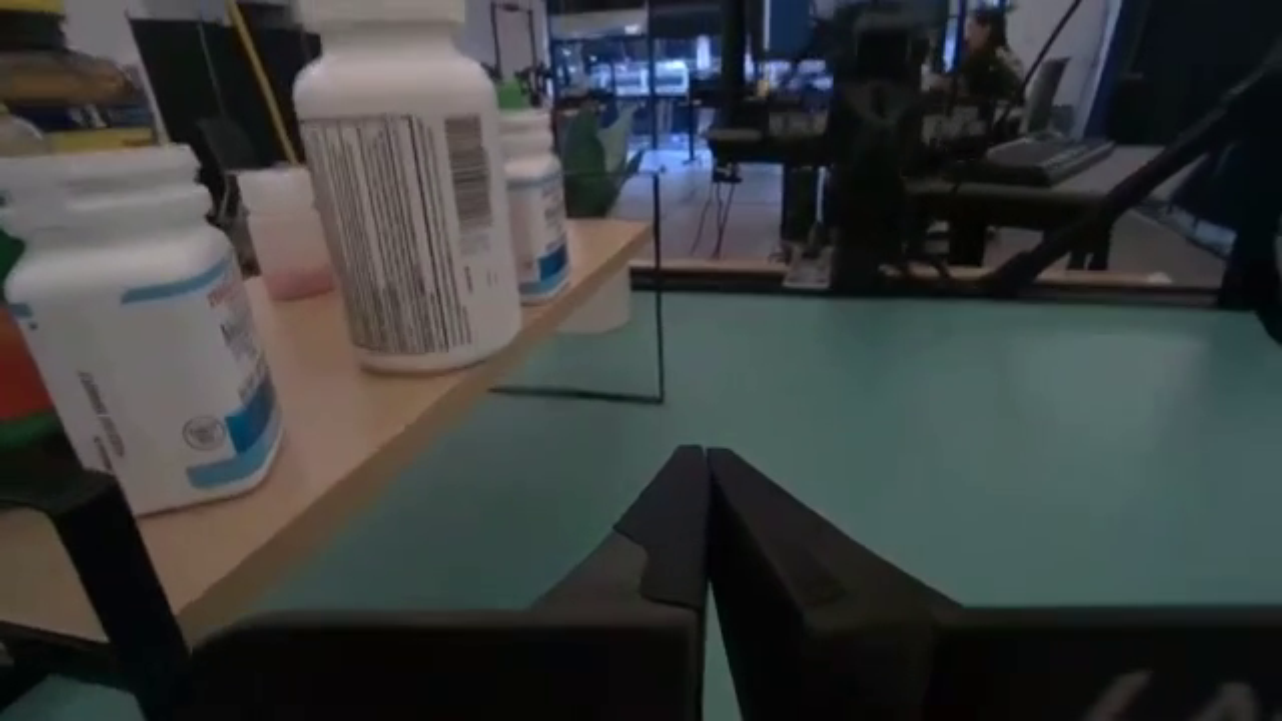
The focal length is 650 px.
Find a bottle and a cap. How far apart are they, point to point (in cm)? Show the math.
Bottle: at (393, 97), depth ≈ 19.5 cm
Cap: at (273, 189), depth ≈ 31.1 cm
Offset in the image plane ≈ 10.4 cm
Depth offset = 31.1 − 19.5 = 11.6 cm
Total distance = √(offset in the image plane² + depth offset²) = √(10.4² + 11.6²) = 15.6 cm
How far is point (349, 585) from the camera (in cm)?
34.9
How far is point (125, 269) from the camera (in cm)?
14.4
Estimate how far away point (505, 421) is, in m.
0.511
